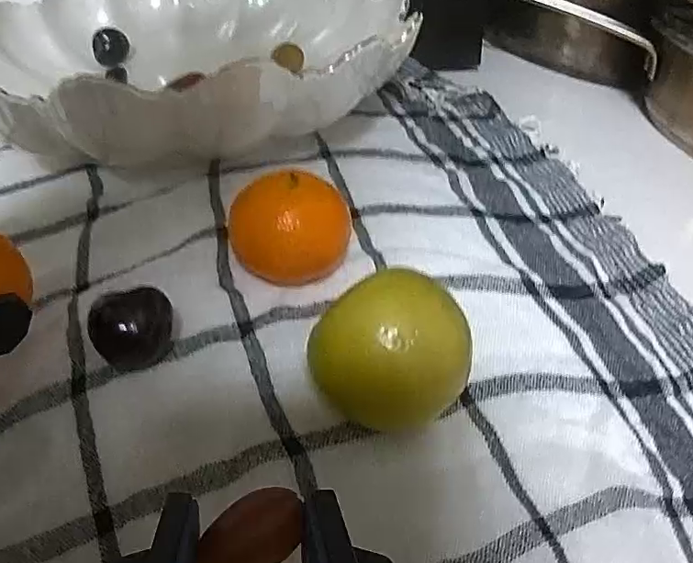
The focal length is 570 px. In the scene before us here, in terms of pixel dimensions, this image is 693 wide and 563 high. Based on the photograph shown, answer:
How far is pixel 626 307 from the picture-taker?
0.751 feet

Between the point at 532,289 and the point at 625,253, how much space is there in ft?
0.211

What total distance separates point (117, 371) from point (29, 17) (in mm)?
311

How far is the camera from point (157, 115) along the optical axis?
214mm

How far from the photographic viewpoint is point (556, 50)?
451 mm

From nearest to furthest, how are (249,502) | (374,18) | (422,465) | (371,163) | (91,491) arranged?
(249,502)
(91,491)
(422,465)
(371,163)
(374,18)

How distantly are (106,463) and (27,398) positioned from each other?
4.1 cm

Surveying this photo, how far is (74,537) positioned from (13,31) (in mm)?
350

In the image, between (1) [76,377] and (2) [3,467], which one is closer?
(2) [3,467]

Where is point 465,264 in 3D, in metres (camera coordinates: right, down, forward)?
(0.051, -0.008, 0.237)

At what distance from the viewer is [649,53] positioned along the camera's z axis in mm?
398

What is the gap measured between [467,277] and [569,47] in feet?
1.090

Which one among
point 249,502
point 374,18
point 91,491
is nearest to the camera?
point 249,502

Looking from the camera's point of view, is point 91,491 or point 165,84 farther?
point 165,84

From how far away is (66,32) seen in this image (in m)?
0.357

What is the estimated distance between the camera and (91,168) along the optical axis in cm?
27.3

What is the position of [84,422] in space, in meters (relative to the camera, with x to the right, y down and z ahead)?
(-0.082, 0.044, 0.161)

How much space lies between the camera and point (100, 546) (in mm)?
131

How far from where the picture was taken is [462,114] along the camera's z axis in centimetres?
35.0

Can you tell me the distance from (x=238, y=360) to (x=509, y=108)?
28.7 centimetres

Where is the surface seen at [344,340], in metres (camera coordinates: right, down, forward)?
(0.000, 0.016, 0.153)

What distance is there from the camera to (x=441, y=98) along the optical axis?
36.0 cm
